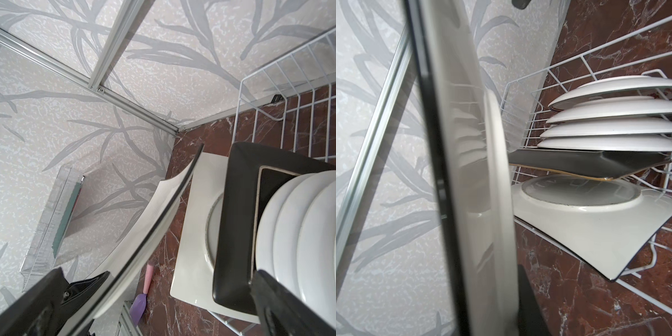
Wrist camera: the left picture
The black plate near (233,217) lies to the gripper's right.
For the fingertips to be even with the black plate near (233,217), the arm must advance 12.5 cm.
